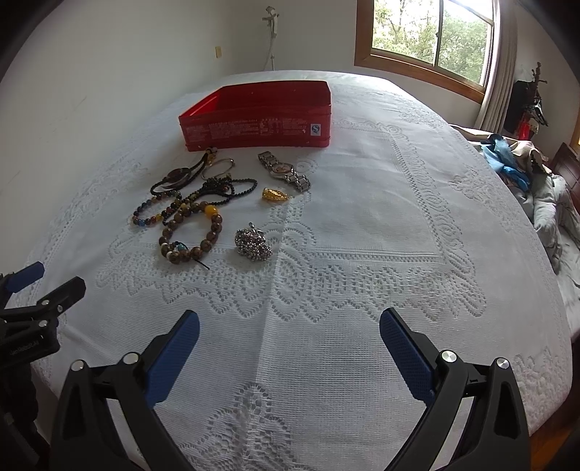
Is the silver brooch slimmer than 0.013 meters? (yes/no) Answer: no
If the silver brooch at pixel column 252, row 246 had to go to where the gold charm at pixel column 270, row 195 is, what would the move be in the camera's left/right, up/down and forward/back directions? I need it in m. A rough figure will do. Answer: 0.01 meters right, 0.05 meters up and 0.05 meters forward
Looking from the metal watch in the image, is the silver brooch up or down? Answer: down
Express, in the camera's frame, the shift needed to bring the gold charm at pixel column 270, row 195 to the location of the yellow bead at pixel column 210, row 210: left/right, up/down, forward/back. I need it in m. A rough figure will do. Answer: 0.06 meters left, 0.02 meters down and 0.02 meters back
